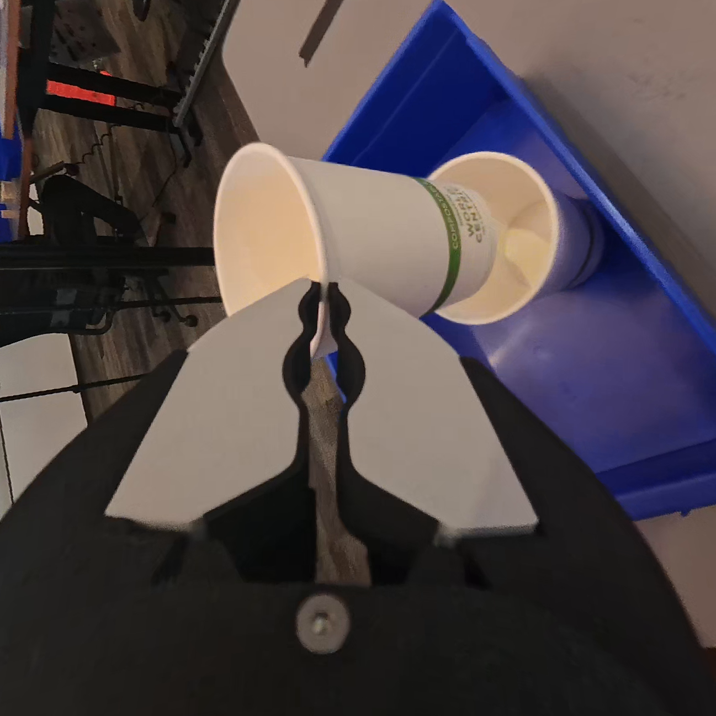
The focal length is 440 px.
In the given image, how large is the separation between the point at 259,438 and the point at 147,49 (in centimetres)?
325.7

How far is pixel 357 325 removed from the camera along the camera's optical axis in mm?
104

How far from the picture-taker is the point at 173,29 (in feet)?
7.095

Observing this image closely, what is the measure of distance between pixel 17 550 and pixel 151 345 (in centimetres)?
327.0

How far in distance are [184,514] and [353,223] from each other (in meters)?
0.112

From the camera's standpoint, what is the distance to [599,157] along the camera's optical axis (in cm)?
28.5

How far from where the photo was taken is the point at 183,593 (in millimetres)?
53

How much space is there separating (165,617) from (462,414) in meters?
0.055

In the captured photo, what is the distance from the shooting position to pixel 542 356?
13.10 inches

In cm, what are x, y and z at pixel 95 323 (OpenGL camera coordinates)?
(-139.4, 19.9, -225.4)

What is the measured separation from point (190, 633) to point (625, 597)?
5.3 cm

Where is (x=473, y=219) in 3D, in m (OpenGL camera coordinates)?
(0.051, 0.064, -0.198)

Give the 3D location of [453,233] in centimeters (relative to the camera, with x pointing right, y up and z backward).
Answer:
(4.0, 5.4, -18.7)

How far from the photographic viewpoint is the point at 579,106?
28.7 cm

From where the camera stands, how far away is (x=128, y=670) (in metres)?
0.047

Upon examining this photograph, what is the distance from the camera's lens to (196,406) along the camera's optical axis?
8.1 cm

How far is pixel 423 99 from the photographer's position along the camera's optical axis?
29.4 centimetres
